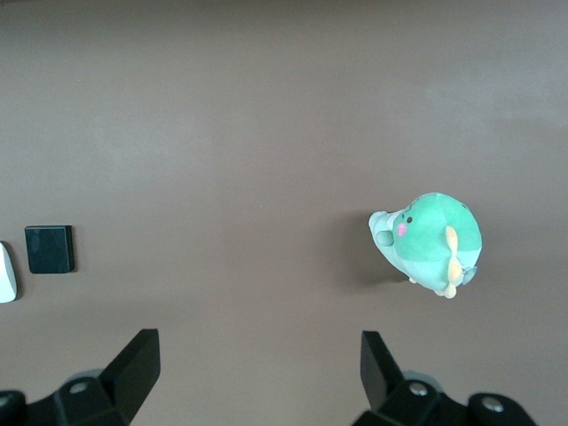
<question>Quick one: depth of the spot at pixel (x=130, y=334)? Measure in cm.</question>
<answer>62.3 centimetres</answer>
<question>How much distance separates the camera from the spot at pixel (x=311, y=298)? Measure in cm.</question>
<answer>60.4 centimetres</answer>
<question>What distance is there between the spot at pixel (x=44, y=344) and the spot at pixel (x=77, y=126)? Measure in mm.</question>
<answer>406 millimetres</answer>
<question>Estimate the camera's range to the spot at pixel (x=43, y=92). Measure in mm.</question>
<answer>574 millimetres</answer>
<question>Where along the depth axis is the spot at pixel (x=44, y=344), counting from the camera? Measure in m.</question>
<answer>0.631 metres</answer>
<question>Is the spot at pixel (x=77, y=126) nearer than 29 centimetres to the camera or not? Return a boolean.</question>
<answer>false</answer>
